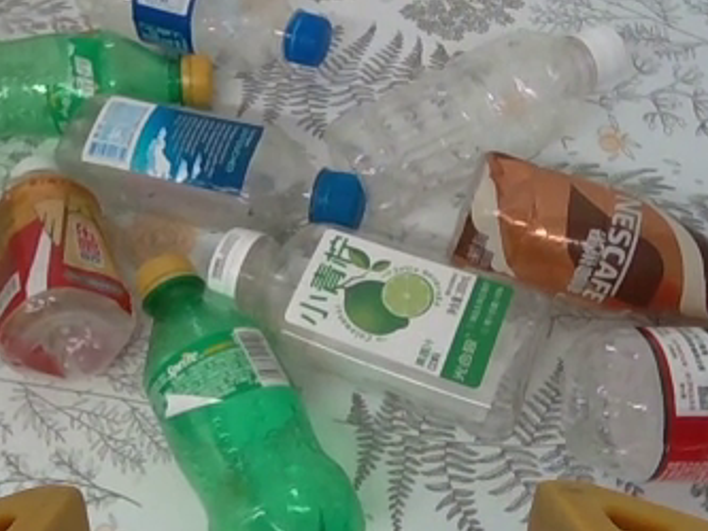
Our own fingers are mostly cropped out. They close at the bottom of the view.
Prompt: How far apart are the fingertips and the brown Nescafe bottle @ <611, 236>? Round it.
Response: About 12 in.

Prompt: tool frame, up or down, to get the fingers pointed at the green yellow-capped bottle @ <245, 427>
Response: Down.

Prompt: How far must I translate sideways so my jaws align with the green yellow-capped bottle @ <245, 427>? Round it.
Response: Left: 1 in.

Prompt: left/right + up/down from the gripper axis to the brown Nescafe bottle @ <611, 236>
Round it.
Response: Right: 5 in, down: 4 in.

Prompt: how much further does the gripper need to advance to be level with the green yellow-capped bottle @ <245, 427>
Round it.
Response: About 8 in.

